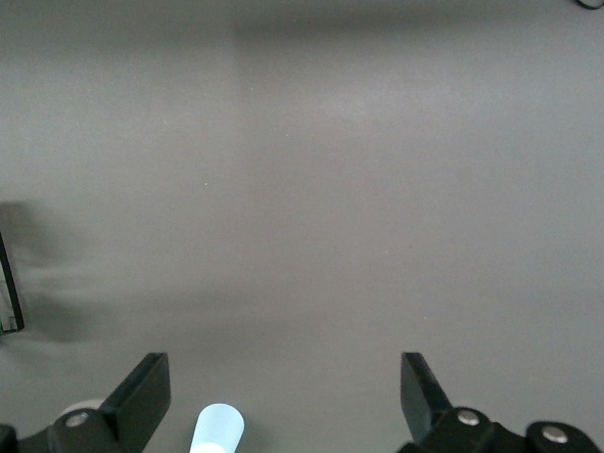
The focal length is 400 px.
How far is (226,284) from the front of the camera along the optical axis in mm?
604

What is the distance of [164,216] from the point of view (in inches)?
23.12

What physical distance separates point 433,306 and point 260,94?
0.411 metres

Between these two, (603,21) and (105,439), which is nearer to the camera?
(105,439)

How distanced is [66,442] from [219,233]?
0.502 m

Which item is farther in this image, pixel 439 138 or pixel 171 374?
pixel 171 374

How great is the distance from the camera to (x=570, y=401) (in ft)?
2.093

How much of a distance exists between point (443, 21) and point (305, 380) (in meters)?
0.572

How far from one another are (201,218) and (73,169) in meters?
0.200

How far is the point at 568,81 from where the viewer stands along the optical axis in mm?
561

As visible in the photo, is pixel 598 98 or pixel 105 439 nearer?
pixel 105 439

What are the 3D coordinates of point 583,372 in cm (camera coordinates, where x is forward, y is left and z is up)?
(63.0, -45.4, -23.6)

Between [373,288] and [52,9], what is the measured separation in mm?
605

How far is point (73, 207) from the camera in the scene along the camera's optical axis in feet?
1.919

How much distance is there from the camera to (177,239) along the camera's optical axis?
0.593 meters

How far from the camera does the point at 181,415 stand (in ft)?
2.094

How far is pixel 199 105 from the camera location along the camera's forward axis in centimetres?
56.3

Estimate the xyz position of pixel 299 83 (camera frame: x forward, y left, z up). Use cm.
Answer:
(55.9, 0.3, 20.3)

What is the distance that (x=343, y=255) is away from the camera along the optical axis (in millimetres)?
598

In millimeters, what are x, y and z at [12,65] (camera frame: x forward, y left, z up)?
(554, 408, 226)

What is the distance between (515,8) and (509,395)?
0.586m
